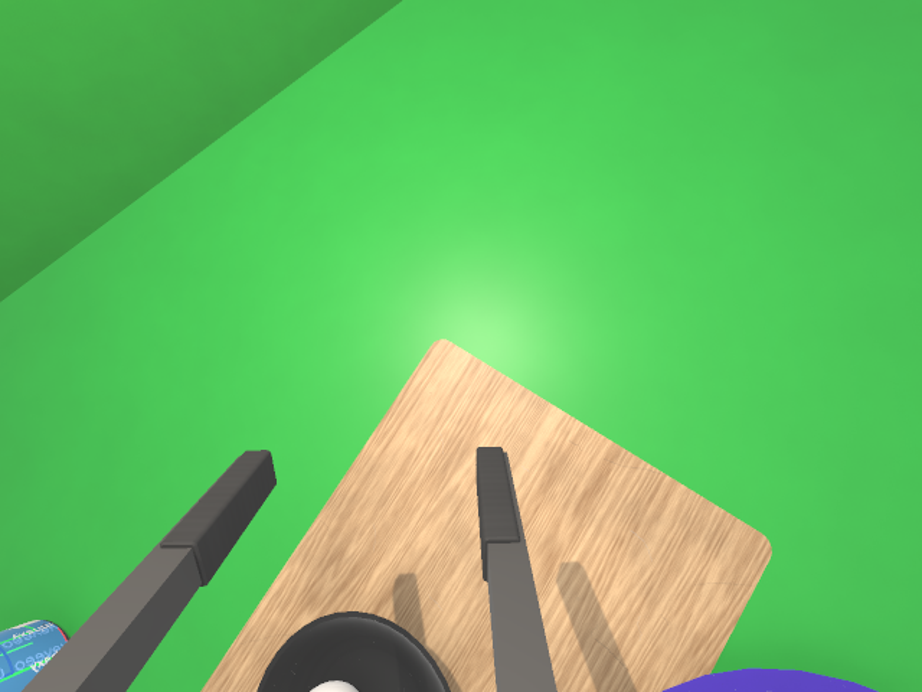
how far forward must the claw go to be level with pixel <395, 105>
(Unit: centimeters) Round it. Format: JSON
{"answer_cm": 28}
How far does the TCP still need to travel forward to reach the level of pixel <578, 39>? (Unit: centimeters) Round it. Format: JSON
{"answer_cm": 28}
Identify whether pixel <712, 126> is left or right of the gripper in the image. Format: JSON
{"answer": "right"}
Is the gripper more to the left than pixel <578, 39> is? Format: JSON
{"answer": true}
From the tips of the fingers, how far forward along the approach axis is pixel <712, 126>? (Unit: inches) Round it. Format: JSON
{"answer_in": 8}
